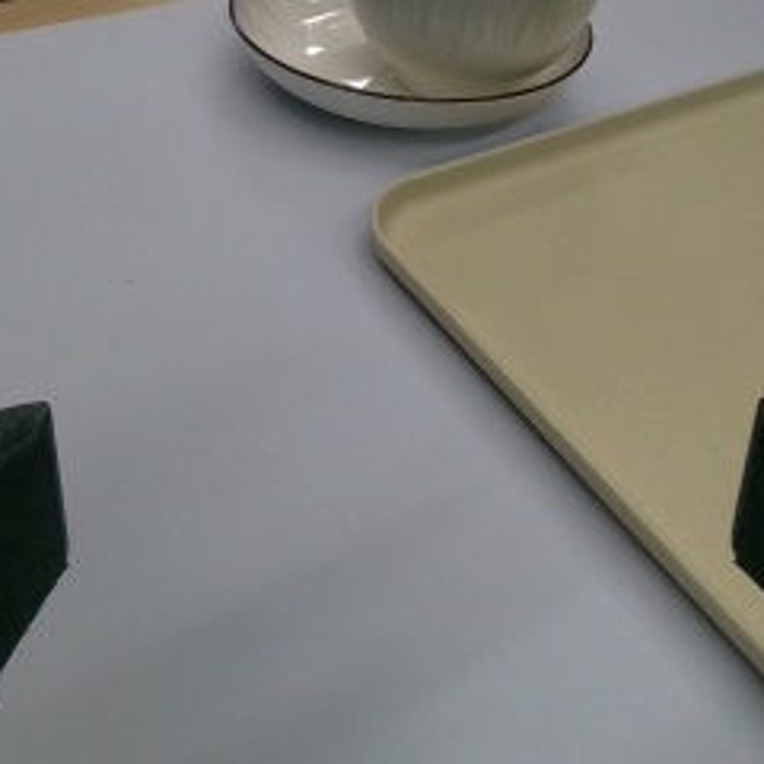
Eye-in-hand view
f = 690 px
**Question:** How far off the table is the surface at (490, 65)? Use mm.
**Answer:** 39

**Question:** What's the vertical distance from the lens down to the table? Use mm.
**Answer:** 170

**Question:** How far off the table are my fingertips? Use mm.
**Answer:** 80

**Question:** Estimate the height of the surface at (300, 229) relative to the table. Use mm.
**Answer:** 0

